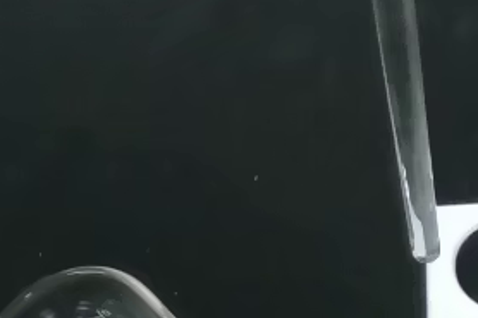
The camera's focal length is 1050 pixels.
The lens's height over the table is 371 mm.
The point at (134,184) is 0 mm above the table.
